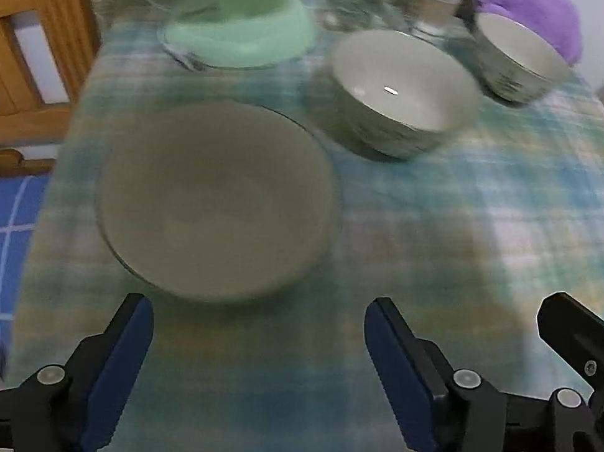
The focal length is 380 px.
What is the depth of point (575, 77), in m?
0.423
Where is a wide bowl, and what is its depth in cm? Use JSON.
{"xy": [217, 199], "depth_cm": 23.2}
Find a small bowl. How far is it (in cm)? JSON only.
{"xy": [407, 95], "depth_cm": 30.8}
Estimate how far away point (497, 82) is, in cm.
33.4
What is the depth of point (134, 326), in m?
0.096
